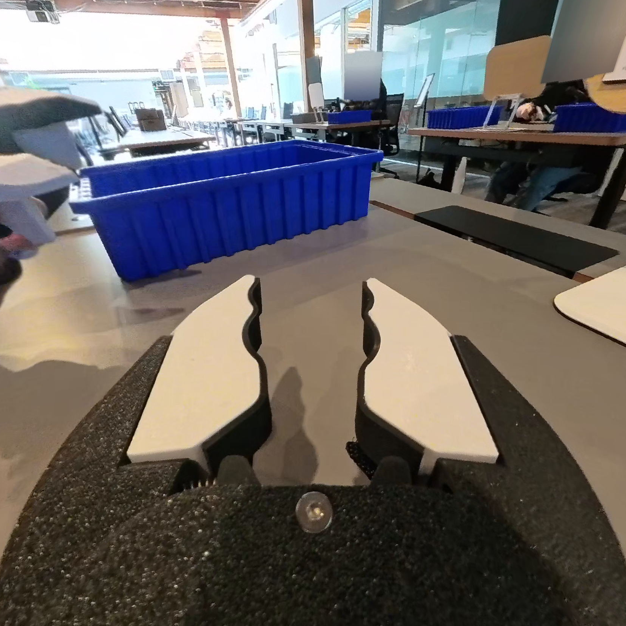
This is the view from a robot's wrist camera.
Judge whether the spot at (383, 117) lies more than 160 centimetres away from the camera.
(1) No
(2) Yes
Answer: 2
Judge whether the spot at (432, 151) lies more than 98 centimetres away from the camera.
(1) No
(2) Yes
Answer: 2
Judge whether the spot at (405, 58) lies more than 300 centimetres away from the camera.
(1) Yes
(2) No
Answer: 1
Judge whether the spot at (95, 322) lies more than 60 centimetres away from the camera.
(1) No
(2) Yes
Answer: 1
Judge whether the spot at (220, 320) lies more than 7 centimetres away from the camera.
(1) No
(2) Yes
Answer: 2
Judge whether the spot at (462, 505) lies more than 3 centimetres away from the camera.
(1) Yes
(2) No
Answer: 1
